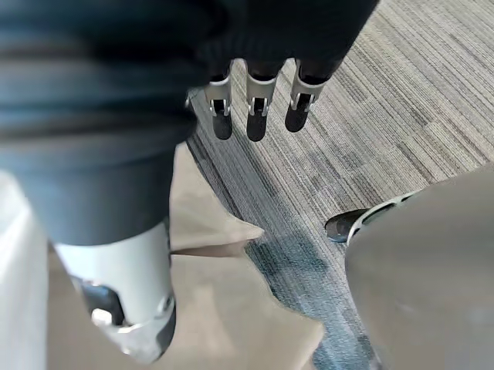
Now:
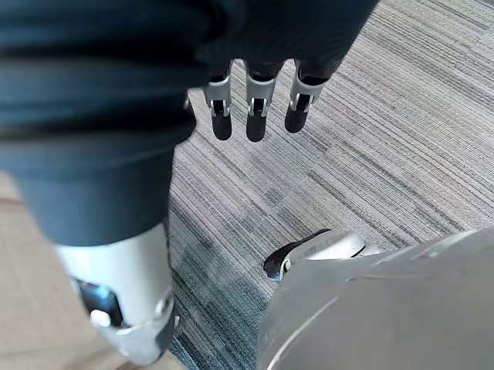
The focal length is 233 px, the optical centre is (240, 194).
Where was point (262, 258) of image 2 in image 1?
[325, 218]
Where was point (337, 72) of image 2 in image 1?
[460, 42]
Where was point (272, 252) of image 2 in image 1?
[337, 214]
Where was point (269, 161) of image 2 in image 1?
[357, 124]
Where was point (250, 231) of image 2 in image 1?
[318, 189]
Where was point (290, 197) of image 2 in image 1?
[370, 165]
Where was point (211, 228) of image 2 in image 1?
[280, 179]
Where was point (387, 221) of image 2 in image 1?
hidden
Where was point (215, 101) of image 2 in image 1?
on the gripper
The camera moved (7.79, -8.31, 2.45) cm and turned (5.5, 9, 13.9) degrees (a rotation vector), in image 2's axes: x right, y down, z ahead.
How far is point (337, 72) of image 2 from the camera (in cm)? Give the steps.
Same point in image 1: (460, 42)
Lens distortion: too large to triangulate
Depth by eye ~ 62.0 cm
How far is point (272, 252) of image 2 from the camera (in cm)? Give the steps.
Same point in image 1: (337, 214)
Lens distortion: small
Corrected for the turn = (337, 214) rotated by (-5.5, -9, -13.9) degrees = (302, 216)
Disparity in y = 216 - 252 = -36 px
Pixels from centre = 216 - 194 = 22 px
Depth = (focal length * move down - pixels from centre * move ahead) / disparity = (233 * (-8.31) - 22 * 2.45) / (-36) = (-1936.23 - 53.9) / (-36) = -1990.13 / (-36) = 55.3 cm
